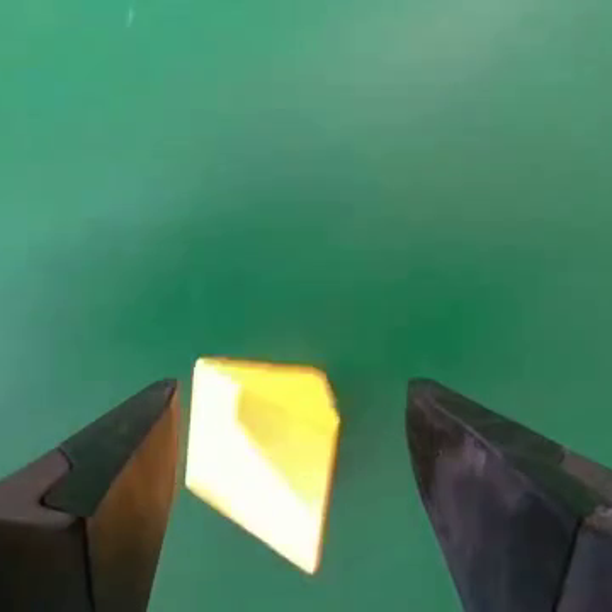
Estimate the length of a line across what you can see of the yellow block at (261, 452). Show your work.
Real size ≈ 3.5 cm
Edge pixels: (254, 536), (269, 362)
Size in pixels = √((269 - 254)² + (536 - 362)²) = 175 px
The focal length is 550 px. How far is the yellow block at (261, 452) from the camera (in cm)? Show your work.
Distance = focal length · real size / size in pixels = 550 · 3.5 / 175 = 11.0 cm
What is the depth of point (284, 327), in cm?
11.8
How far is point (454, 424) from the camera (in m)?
0.085
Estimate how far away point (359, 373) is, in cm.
12.1
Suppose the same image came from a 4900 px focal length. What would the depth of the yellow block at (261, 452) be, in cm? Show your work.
Distance = focal length · real size / size in pixels = 4900 · 3.5 / 175 = 98.0 cm
